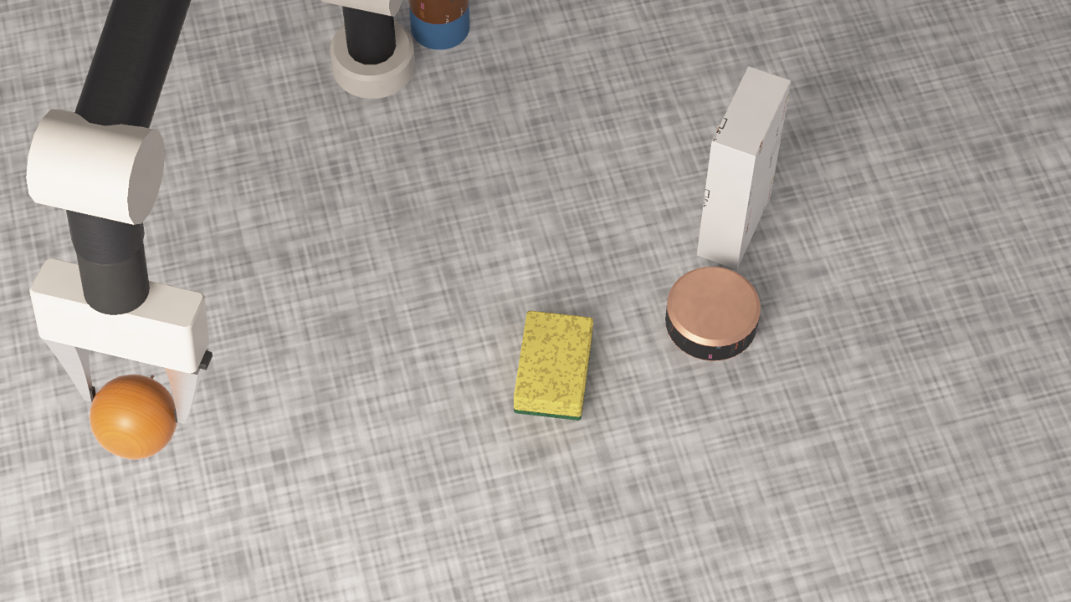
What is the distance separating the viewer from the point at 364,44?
194.1 centimetres

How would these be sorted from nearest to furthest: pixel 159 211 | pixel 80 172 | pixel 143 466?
pixel 80 172 → pixel 143 466 → pixel 159 211

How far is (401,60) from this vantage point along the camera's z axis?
77.56 inches

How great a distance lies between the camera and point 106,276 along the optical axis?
135.1 cm

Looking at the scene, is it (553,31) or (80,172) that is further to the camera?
(553,31)

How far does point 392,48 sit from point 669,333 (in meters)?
0.402

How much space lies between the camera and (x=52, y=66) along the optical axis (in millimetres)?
2009

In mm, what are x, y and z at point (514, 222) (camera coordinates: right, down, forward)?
(-20, -74, 1912)

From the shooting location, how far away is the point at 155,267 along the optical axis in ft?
6.179

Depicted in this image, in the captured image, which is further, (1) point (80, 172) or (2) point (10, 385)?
(2) point (10, 385)

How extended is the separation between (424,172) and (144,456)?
0.538 m

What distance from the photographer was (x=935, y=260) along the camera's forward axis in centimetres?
189.1

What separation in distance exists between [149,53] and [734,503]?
2.316ft

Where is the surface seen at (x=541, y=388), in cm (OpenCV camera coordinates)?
(0.6, 7.8, 178.5)

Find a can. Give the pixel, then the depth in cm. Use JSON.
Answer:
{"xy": [712, 313], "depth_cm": 181.8}

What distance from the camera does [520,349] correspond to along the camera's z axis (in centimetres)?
183.8

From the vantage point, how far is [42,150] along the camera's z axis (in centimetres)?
127.3

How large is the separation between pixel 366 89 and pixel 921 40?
1.841ft

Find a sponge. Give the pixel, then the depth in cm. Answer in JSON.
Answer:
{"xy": [553, 365], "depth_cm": 179.7}
